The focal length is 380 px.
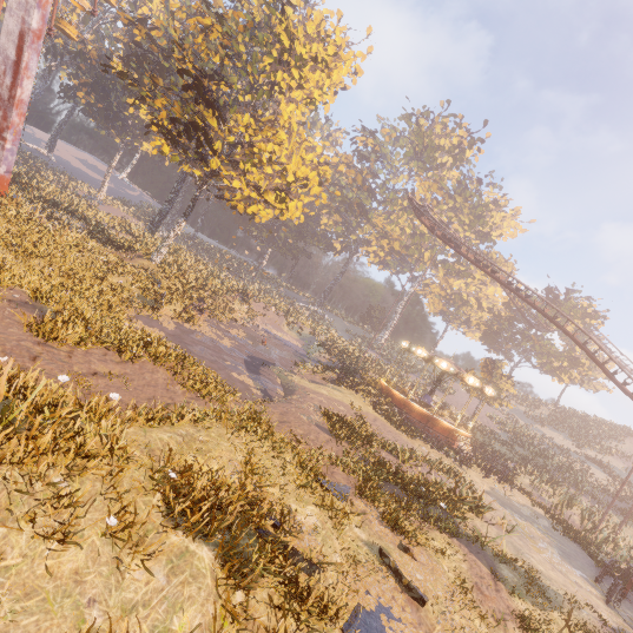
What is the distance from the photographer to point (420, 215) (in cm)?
4022

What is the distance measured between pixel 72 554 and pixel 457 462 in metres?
23.1

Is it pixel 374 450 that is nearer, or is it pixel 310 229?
pixel 374 450

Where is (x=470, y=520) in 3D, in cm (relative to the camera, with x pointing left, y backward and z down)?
(-510, -1296, 678)

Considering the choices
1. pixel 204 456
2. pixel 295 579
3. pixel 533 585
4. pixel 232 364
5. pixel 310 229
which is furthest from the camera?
pixel 310 229

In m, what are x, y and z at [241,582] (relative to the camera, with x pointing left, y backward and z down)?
(1.06, -5.26, 3.69)

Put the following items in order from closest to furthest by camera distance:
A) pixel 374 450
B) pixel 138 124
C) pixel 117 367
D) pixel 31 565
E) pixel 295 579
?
pixel 31 565 < pixel 295 579 < pixel 117 367 < pixel 374 450 < pixel 138 124

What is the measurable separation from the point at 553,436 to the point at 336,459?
5394 cm

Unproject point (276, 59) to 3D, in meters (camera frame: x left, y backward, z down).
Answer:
(2.43, -21.95, -15.25)

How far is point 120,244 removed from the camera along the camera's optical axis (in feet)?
82.8

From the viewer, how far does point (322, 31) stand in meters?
21.5

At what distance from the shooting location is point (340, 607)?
5700 mm

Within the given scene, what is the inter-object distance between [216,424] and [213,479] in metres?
2.08

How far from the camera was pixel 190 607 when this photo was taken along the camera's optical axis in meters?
4.56

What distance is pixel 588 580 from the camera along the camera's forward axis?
15.4m

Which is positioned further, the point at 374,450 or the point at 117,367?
the point at 374,450

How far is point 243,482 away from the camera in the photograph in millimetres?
6832

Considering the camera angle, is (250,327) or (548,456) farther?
(548,456)

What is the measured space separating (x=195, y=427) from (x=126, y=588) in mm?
3416

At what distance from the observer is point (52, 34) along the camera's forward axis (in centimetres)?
2283

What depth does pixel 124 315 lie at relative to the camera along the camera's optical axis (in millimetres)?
14900

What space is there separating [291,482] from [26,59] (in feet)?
71.3

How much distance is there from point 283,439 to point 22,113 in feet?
67.8
